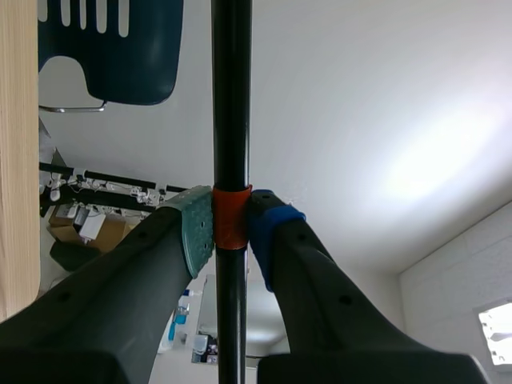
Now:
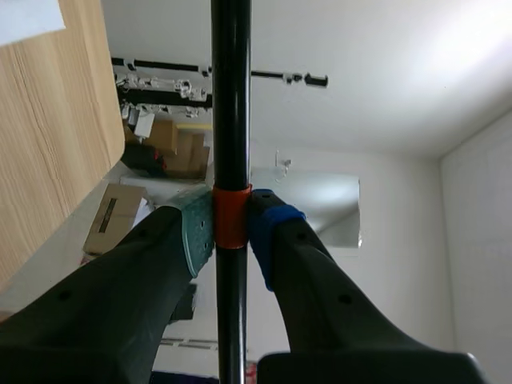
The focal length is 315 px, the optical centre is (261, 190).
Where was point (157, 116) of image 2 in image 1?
[108, 217]
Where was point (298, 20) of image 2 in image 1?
[264, 142]
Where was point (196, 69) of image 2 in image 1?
[153, 186]
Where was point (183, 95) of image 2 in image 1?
[140, 200]
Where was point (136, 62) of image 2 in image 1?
[87, 173]
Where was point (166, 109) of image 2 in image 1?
[119, 211]
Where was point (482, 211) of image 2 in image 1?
[446, 336]
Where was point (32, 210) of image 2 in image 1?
out of view
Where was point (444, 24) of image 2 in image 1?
[397, 158]
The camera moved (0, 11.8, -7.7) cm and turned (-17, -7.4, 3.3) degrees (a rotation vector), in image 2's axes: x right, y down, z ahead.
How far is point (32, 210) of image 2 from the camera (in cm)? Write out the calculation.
Same point in image 1: out of view, so can't triangulate
Depth ≈ 38.9 cm
